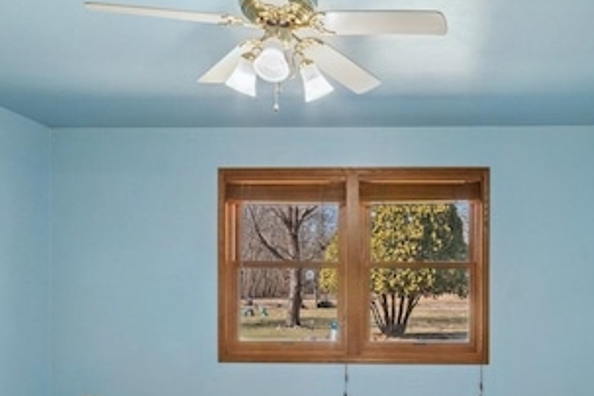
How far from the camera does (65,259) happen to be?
16.5 feet

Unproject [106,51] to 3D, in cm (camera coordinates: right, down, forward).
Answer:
(-94, -72, 336)

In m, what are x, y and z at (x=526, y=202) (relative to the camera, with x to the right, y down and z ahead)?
(1.77, 0.04, 4.39)

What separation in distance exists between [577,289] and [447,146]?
4.88 ft

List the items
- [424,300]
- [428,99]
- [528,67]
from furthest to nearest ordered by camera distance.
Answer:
[424,300], [428,99], [528,67]

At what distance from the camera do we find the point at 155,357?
4.75 m

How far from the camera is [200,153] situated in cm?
491

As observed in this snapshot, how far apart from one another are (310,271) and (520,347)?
1.76m

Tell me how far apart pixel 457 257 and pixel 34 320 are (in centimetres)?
330

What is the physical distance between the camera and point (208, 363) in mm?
4660

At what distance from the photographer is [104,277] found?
16.2 feet

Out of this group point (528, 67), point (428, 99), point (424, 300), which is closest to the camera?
point (528, 67)

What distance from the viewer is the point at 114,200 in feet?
16.4

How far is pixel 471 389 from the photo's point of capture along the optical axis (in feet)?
13.9

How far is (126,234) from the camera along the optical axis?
16.2ft

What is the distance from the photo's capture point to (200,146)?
4.92 metres

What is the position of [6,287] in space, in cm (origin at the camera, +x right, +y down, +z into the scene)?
(-202, 67, 454)

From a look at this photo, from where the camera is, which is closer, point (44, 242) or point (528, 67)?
point (528, 67)

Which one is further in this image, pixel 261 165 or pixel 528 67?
pixel 261 165

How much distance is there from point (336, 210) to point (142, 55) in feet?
6.40

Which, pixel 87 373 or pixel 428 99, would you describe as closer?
pixel 428 99

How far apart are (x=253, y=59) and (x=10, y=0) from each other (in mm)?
1046

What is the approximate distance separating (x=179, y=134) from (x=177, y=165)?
247 millimetres
